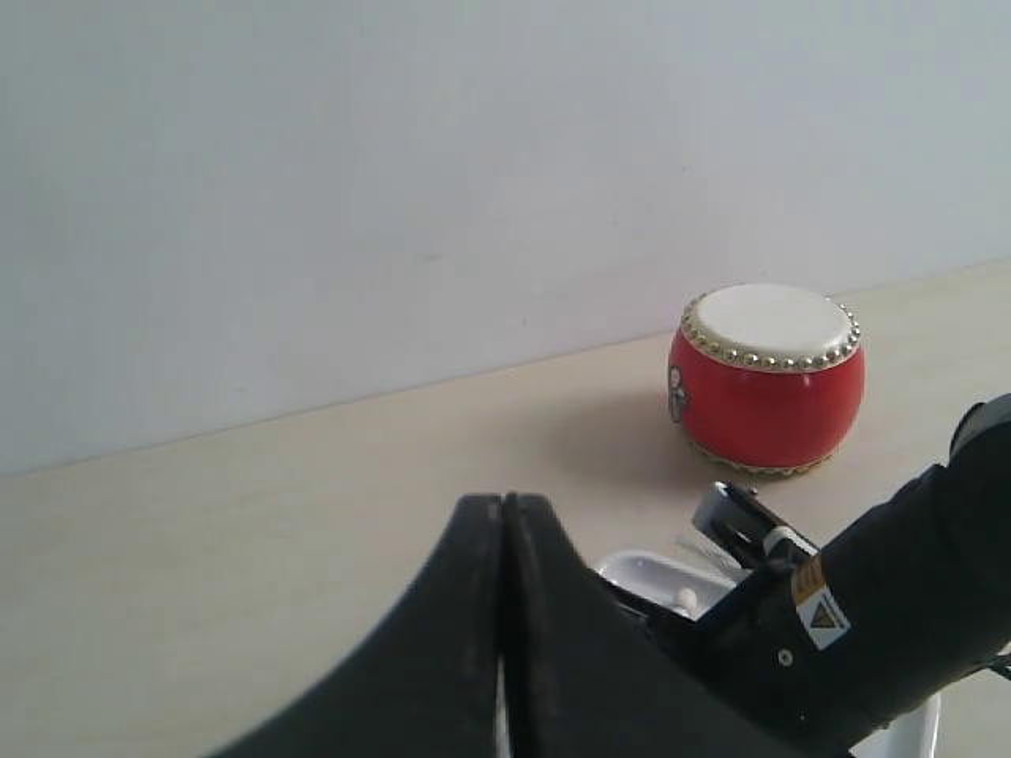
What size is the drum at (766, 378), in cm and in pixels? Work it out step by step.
Physical size ≈ 14.5 cm
Edge pixels: (766, 285), (766, 472)
Size in pixels = 472 − 285 = 187 px
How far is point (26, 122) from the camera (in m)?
0.52
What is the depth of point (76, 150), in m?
0.54
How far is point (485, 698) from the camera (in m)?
0.07
